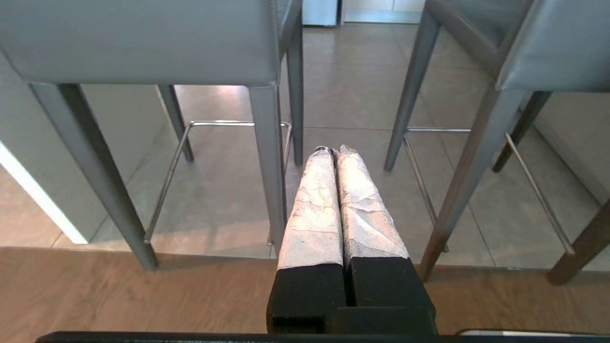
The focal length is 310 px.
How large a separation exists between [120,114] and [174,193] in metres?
0.31

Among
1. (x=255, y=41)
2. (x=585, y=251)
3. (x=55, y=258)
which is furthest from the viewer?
(x=55, y=258)

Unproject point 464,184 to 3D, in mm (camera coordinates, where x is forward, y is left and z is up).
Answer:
(582, -298, -16)

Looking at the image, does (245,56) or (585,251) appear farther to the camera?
(585,251)

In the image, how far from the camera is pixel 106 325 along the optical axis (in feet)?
2.41

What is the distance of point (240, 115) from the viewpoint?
138.3 centimetres

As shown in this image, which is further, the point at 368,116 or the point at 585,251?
the point at 368,116

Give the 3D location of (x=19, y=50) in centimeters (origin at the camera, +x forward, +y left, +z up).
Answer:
(41.4, 38.9, 17.0)

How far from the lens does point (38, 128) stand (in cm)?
71.5

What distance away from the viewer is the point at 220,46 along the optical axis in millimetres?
403

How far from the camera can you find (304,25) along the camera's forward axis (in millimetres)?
2144

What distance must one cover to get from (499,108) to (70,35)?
0.61m

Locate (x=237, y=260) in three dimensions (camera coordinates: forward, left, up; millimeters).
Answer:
(861, 193, -236)

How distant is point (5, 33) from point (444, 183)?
3.708 feet

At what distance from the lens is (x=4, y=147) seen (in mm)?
641

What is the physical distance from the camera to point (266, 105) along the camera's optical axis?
0.47 m

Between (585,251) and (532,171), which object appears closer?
(585,251)

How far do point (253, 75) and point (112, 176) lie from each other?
392 mm

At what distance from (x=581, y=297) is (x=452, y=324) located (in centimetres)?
35.9

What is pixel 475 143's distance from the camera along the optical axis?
0.53 meters

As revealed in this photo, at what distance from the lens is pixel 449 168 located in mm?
1139

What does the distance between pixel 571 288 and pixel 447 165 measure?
510 millimetres

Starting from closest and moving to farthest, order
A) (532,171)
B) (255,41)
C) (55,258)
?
(255,41)
(55,258)
(532,171)
